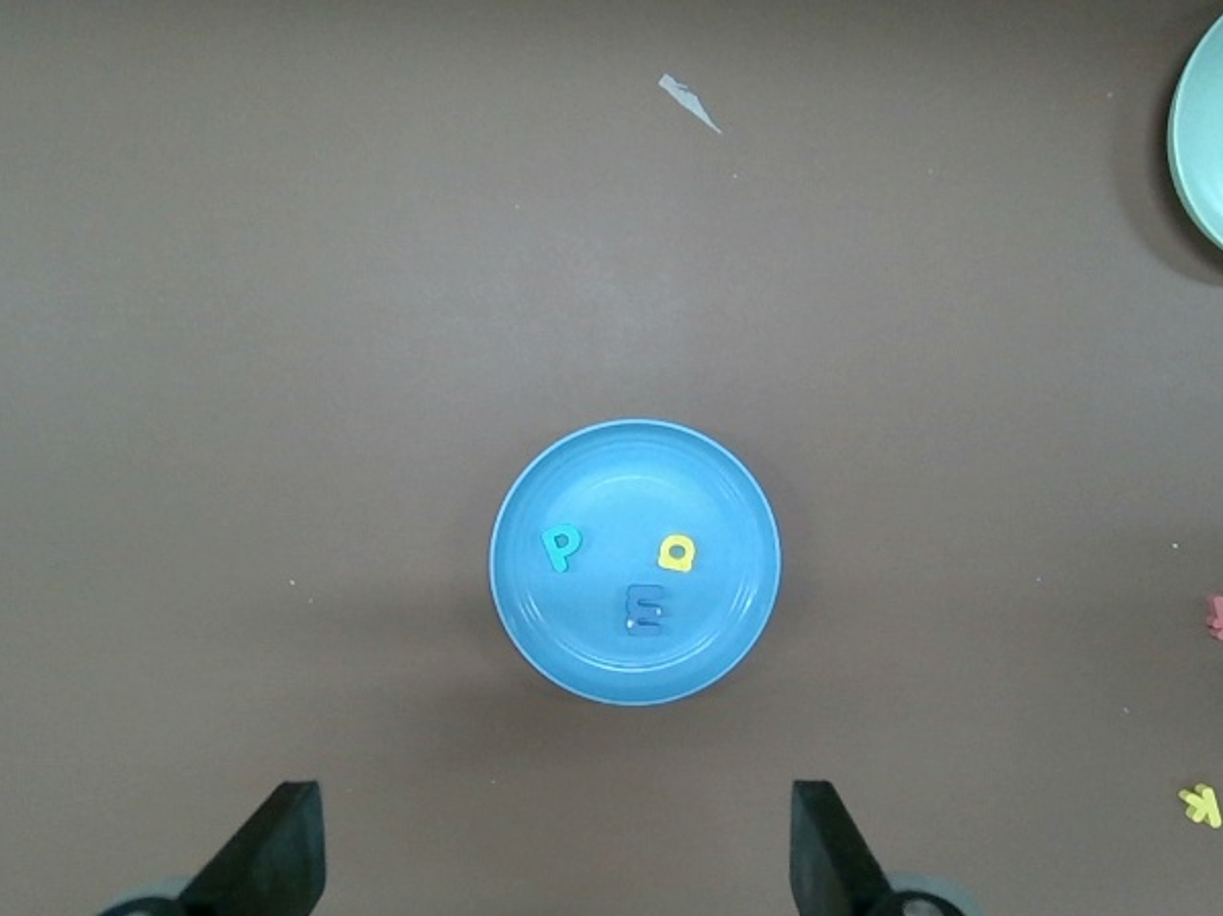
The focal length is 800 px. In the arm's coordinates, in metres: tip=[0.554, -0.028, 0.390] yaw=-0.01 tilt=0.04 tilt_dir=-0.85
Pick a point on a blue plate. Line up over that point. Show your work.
Blue plate: at (632, 506)
Going straight down, the gripper lands at: (578, 522)
Error right in the picture ≈ 0.038 m
Error up in the picture ≈ 0.010 m
Picture right, in the arm's axes = (cos(yaw), sin(yaw)) = (cos(-0.01), sin(-0.01)) = (1.000, -0.010)
Picture up, in the arm's axes = (-sin(yaw), cos(yaw)) = (0.010, 1.000)
Move = error right × picture right + error up × picture up = 0.038 × (1.000, -0.010) + 0.010 × (0.010, 1.000) = (0.038, 0.010) m
Goal = tip + move = (0.554, -0.028) + (0.038, 0.010) = (0.592, -0.018) m
Distance to move = √(0.038² + 0.010²) = 0.039 m
Lined up before moving (within 0.02 m)? 0.039 ≥ 0.02, so no
